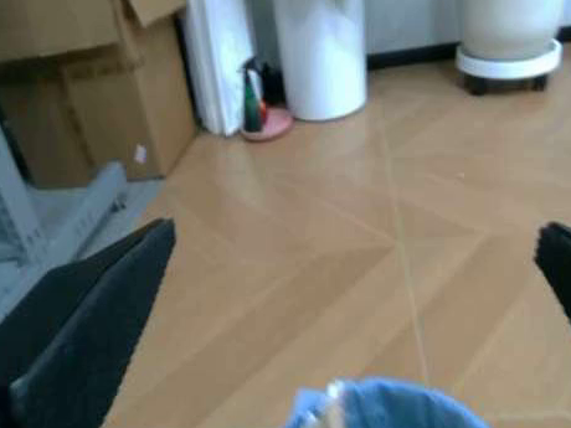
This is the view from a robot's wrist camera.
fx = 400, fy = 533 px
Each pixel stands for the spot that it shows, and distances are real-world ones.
The spot at (224, 271) and the spot at (91, 223) sit about 45 cm from each other.
From where the picture was taken, the spot at (91, 223) is about 122 cm away.
distance from the spot at (30, 150) to the spot at (449, 179) is roughly 144 cm
In camera coordinates, the spot at (566, 93) has a depth of 145 cm.
The camera is separated from the spot at (332, 258) by 99 cm.
Measured from the camera, the spot at (30, 150) is 152 cm away.
